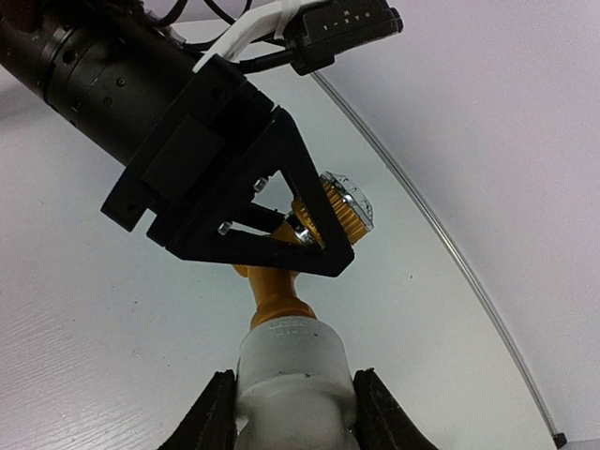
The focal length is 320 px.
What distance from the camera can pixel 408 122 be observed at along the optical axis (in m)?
0.507

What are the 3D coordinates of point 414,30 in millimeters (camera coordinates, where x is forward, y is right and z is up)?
(426, 193, 311)

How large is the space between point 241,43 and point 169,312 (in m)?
0.269

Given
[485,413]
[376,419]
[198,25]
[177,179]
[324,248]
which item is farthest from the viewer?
[198,25]

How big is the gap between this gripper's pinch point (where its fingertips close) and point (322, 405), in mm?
22

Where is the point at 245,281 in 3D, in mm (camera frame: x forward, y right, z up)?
(345, -53, -61)

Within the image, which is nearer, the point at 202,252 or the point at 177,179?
the point at 177,179

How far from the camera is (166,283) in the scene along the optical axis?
315 millimetres

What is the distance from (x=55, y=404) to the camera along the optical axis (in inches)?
8.53

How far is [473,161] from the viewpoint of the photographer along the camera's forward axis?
43.5 cm

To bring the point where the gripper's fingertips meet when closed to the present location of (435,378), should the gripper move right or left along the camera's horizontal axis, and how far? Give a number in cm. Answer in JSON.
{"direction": "right", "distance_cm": 18.2}

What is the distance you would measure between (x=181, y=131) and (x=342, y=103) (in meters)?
0.554

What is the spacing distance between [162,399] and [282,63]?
295 millimetres

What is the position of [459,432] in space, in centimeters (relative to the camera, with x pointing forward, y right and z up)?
(32.9, 22.1, -27.5)

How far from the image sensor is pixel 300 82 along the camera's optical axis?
0.554 meters

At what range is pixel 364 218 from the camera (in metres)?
0.155

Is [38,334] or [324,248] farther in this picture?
[38,334]

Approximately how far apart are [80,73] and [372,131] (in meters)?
0.542

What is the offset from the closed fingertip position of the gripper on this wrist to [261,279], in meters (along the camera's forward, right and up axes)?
(0.051, -0.017, 0.026)

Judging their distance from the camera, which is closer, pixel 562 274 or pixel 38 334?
pixel 38 334

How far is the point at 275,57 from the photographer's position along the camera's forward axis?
0.425ft

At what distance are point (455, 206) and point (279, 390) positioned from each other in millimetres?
499

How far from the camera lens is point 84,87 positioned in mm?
100

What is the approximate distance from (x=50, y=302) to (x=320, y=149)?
412mm

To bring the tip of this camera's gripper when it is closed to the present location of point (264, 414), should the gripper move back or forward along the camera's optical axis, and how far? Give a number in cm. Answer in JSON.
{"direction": "back", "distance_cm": 2.1}

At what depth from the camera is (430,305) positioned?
1.351 ft

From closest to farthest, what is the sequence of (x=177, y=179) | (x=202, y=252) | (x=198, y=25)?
(x=177, y=179) < (x=202, y=252) < (x=198, y=25)
